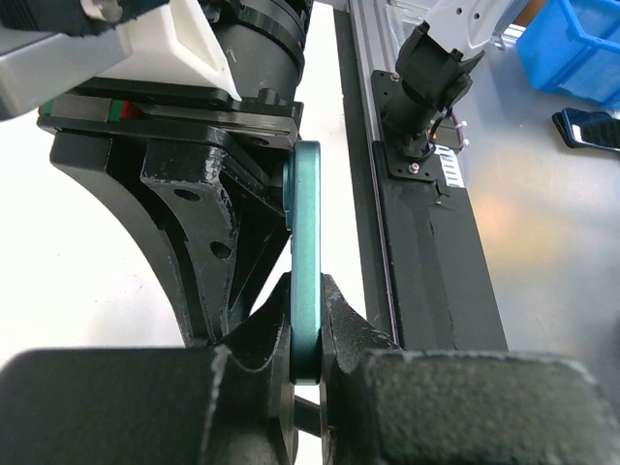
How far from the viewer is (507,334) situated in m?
0.437

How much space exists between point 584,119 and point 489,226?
1.148 ft

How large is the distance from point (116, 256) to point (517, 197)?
0.526 m

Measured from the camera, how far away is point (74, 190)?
371mm

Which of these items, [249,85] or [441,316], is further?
[441,316]

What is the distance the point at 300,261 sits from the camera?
103mm

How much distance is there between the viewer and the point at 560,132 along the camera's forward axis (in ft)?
2.151

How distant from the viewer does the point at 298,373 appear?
94 millimetres

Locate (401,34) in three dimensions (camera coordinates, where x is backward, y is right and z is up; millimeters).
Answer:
(-652, 153, 353)

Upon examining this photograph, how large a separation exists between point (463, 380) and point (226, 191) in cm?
10.5

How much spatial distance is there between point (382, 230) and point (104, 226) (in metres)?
0.299

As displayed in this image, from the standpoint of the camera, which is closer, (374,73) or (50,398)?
(50,398)

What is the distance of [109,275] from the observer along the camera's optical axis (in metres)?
0.346

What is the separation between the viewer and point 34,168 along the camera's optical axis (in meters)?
0.370

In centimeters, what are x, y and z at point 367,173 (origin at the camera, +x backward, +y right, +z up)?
(-48.9, 7.0, 8.3)

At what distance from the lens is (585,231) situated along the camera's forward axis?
55.7 centimetres

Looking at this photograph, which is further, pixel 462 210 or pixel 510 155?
pixel 510 155

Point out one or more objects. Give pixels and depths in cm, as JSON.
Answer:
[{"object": "phone", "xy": [306, 223], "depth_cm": 10.5}]
